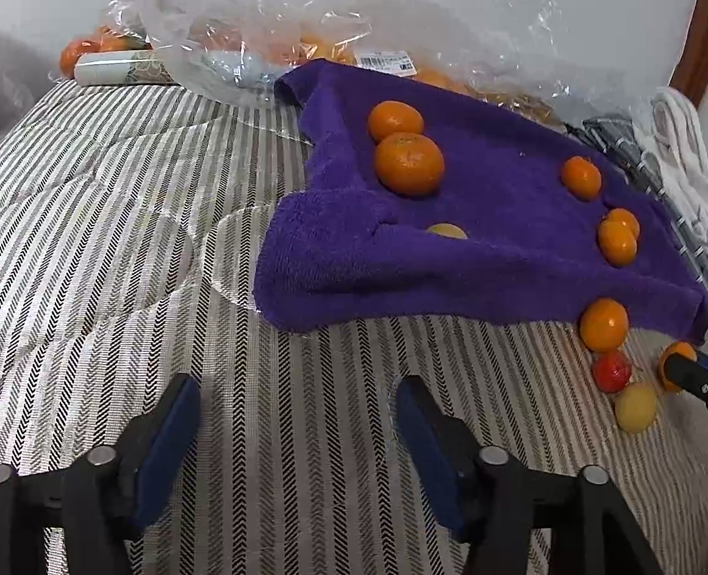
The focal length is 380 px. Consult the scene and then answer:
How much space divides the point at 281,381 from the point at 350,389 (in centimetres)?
2.5

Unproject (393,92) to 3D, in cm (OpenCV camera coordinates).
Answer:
(3.7, -15.6, 27.3)

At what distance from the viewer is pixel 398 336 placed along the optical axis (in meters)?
0.155

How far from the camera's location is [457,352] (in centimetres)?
15.8

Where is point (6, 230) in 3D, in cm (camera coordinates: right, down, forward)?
(-17.3, -2.9, 12.6)

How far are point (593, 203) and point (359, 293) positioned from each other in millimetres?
303

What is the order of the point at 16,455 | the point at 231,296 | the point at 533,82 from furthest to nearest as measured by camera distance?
the point at 533,82
the point at 231,296
the point at 16,455

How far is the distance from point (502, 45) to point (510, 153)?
0.164 metres

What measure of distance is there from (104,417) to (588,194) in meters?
0.383

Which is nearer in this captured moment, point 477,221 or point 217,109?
point 477,221

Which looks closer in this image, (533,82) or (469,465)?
(469,465)

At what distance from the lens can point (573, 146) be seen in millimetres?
330

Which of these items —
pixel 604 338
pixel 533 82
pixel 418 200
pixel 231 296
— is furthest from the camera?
pixel 533 82

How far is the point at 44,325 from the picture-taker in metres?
0.108

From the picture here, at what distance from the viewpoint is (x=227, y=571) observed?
0.081 meters

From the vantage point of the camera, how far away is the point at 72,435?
0.090 m

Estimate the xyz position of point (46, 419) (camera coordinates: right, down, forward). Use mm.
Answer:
(-101, 46, 88)

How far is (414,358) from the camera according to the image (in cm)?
14.9

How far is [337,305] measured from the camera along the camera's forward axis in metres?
0.142

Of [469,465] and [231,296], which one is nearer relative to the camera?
[469,465]

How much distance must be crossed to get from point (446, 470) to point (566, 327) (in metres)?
0.153

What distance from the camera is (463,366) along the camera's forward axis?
15.4 cm
